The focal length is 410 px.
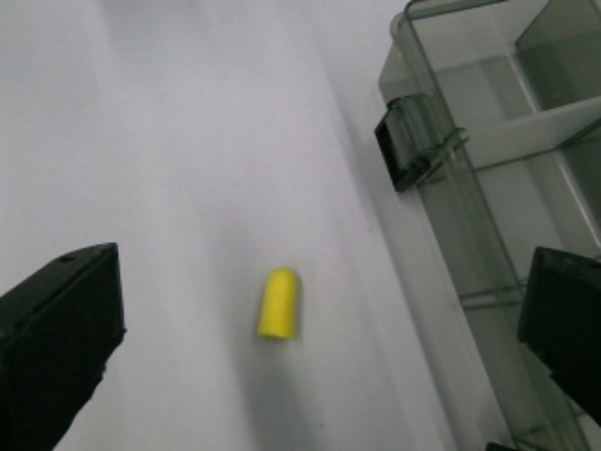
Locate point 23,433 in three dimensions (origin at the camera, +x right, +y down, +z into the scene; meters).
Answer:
(-0.039, 0.029, 0.054)

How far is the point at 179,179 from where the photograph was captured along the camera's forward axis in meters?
0.16

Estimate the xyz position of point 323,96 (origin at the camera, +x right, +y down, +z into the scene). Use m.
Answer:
(0.010, -0.054, 0.173)

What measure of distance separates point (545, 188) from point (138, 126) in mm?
166

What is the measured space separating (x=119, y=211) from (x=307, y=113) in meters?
0.09

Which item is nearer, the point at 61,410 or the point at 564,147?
the point at 61,410

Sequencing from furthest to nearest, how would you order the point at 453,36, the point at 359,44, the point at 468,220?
the point at 359,44 > the point at 453,36 > the point at 468,220

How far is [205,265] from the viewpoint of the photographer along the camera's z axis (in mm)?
153

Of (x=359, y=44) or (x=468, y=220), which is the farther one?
(x=359, y=44)

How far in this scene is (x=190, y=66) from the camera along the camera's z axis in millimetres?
173

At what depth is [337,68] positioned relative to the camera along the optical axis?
6.96 inches

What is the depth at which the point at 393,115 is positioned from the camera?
0.461ft

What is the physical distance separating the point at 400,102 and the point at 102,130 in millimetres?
118

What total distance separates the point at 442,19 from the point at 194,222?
11.4 centimetres

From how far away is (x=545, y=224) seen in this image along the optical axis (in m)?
0.16

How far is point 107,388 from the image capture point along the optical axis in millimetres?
140

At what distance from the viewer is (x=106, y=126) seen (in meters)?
0.16

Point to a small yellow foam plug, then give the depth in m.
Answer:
(278,303), 0.141 m
